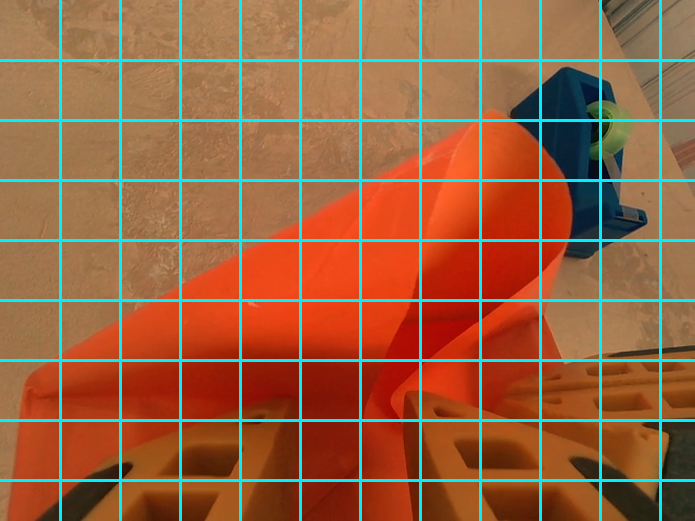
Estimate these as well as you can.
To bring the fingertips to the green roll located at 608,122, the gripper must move 21.6 cm to the right, 2.1 cm up and 29.2 cm forward.
